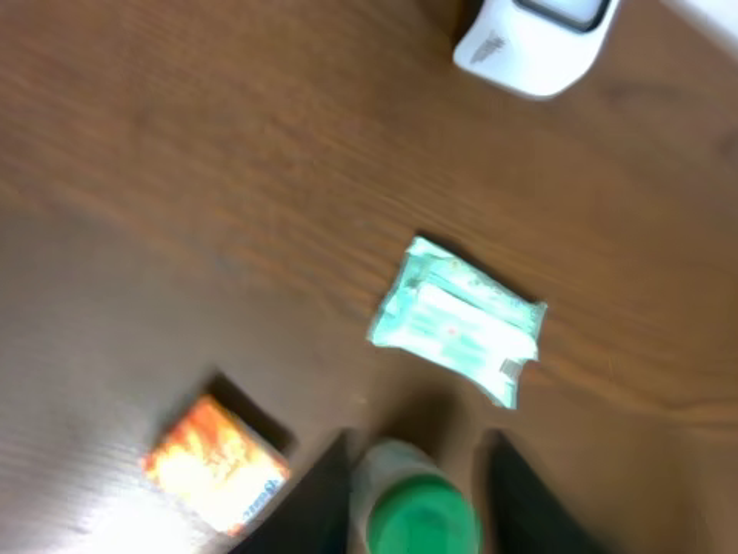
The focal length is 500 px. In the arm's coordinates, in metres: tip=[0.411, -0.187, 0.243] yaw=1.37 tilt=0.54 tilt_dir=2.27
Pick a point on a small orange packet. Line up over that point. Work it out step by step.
Small orange packet: at (212, 463)
Going straight down, the gripper lands at: (281, 312)
Offset right in the image ≈ -0.043 m
Offset up in the image ≈ -0.088 m
Image right, in the arm's axes = (cos(yaw), sin(yaw)) = (cos(1.37), sin(1.37)) = (0.199, 0.980)
Image up, in the arm's axes = (-sin(yaw), cos(yaw)) = (-0.980, 0.199)
Move = offset right × image right + offset up × image up = -0.043 × (0.199, 0.980) + (-0.088) × (-0.980, 0.199) = (0.078, -0.060) m
Target = tip + move = (0.411, -0.187) + (0.078, -0.060) = (0.489, -0.247) m
Distance to move = √(0.078² + (-0.060)²) = 0.098 m
Lined up to begin with (within 0.02 m)? 0.098 ≥ 0.02, so no
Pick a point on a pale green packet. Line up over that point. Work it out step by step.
Pale green packet: at (454, 317)
Going straight down, the gripper lands at: (281, 312)
Offset right in the image ≈ 0.121 m
Offset up in the image ≈ -0.006 m
Image right, in the arm's axes = (cos(yaw), sin(yaw)) = (cos(1.37), sin(1.37)) = (0.199, 0.980)
Image up, in the arm's axes = (-sin(yaw), cos(yaw)) = (-0.980, 0.199)
Move = offset right × image right + offset up × image up = 0.121 × (0.199, 0.980) + (-0.006) × (-0.980, 0.199) = (0.030, 0.117) m
Target = tip + move = (0.411, -0.187) + (0.030, 0.117) = (0.441, -0.070) m
Distance to move = √(0.030² + 0.117²) = 0.121 m
Lined up to begin with (within 0.02 m)? 0.121 ≥ 0.02, so no
